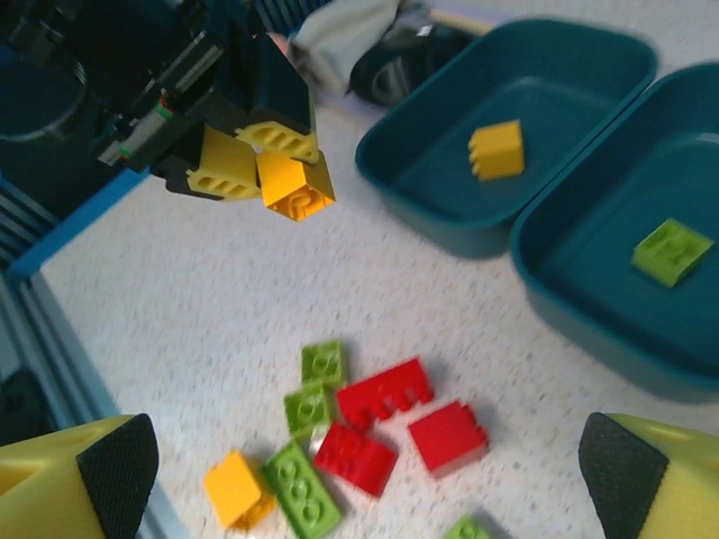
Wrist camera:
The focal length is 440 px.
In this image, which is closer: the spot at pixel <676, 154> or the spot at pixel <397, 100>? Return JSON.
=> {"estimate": "spot at pixel <676, 154>"}
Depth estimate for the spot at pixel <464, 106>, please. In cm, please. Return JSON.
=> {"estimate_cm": 44.6}
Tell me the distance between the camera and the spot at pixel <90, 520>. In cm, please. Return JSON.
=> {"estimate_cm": 7.2}
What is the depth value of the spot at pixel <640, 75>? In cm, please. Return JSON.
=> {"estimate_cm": 35.8}
